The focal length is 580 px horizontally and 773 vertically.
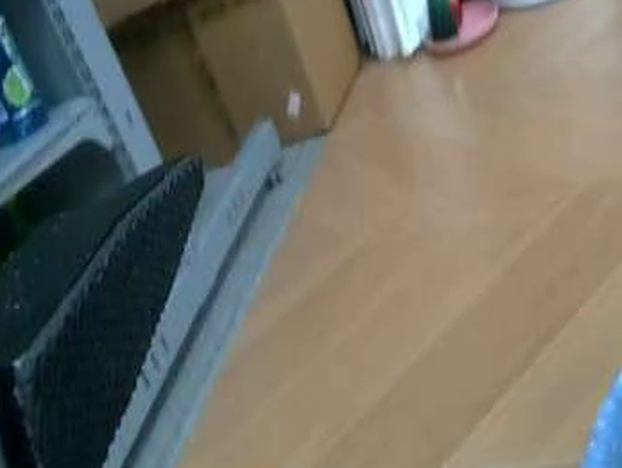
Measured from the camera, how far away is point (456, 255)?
0.92 m

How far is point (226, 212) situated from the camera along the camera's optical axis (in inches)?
47.47

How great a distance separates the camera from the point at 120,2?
144.9 centimetres

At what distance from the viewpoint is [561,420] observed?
0.63 metres

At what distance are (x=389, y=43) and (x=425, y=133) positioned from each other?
18.37 inches

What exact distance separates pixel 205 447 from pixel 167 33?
874mm

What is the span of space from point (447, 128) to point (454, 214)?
275 millimetres

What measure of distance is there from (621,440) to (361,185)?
0.94 metres

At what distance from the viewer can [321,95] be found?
148.8cm

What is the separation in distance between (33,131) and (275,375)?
1.494 feet

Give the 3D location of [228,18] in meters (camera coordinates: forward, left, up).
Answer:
(1.426, 0.196, 0.393)

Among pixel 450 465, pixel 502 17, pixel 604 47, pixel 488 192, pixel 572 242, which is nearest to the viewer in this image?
pixel 450 465

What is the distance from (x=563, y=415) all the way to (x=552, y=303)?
146 millimetres

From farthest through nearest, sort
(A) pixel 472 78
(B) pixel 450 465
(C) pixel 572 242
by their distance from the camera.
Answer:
1. (A) pixel 472 78
2. (C) pixel 572 242
3. (B) pixel 450 465

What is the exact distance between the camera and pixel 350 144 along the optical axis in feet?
4.56

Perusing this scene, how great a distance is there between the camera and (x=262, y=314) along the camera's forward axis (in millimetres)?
1058

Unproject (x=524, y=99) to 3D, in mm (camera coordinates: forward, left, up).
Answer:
(1157, -446, 209)

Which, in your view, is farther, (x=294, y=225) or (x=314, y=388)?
(x=294, y=225)

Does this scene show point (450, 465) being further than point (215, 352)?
No

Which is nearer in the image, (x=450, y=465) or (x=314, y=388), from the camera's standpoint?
(x=450, y=465)

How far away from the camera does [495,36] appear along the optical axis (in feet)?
4.76

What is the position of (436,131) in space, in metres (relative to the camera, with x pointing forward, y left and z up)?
(1.236, -0.275, 0.166)

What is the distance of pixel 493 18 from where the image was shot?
4.882ft
